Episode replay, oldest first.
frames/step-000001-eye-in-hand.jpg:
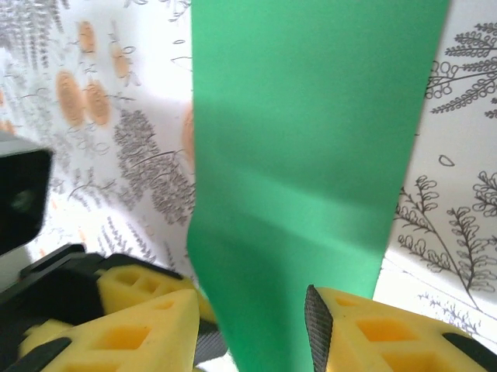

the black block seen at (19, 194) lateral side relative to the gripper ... left
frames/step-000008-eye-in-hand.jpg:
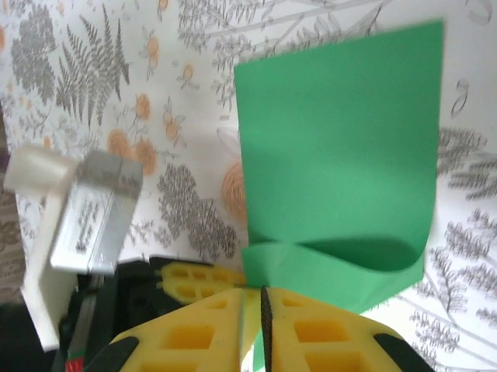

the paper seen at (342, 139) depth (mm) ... 138
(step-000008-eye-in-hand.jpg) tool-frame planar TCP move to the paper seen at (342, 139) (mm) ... 41 to the right and 32 up
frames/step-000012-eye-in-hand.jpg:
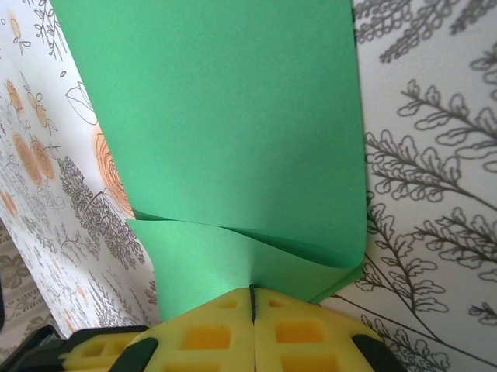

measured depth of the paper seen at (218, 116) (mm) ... 73
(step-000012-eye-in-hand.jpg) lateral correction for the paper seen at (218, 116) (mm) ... 9 to the left
